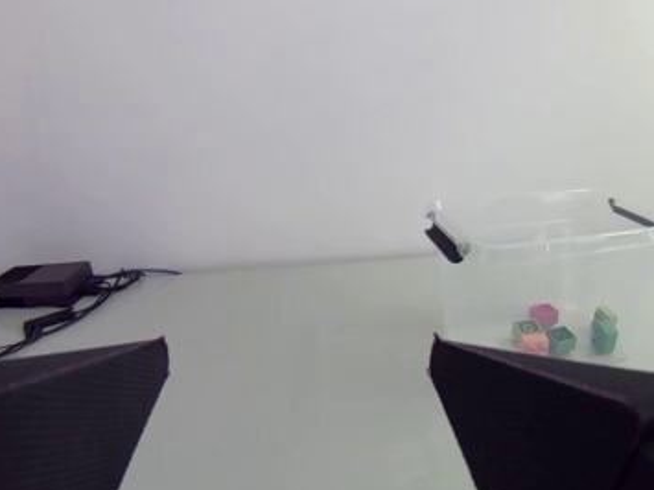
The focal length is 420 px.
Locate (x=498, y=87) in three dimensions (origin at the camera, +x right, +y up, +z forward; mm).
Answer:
(335, 301, 719)

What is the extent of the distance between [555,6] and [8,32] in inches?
46.82

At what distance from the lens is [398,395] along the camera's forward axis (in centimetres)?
43.2

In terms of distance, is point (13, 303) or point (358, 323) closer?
point (358, 323)

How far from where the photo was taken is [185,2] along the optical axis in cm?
66.1

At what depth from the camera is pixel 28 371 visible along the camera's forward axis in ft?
0.177

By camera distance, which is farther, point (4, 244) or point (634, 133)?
point (4, 244)

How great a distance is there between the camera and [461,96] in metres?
0.727

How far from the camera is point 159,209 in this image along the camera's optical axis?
0.794 metres

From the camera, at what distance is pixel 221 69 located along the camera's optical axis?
0.708m

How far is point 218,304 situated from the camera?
678 millimetres

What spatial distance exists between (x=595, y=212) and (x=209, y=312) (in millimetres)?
615

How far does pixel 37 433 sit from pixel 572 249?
0.390m

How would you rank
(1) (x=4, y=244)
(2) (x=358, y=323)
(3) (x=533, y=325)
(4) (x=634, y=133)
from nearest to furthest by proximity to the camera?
(3) (x=533, y=325)
(2) (x=358, y=323)
(4) (x=634, y=133)
(1) (x=4, y=244)

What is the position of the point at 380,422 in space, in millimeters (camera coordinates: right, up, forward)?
(56, -179, 394)

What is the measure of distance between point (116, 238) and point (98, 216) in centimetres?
6.4

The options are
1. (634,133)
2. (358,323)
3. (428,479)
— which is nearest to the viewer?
(428,479)

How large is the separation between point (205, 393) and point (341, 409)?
6.38 inches

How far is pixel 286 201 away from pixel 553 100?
0.583m

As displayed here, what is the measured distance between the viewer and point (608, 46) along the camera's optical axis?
0.679 m

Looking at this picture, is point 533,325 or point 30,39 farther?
point 30,39

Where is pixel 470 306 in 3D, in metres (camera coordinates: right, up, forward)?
(0.140, -0.060, 0.386)

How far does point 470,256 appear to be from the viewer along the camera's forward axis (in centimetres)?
35.6
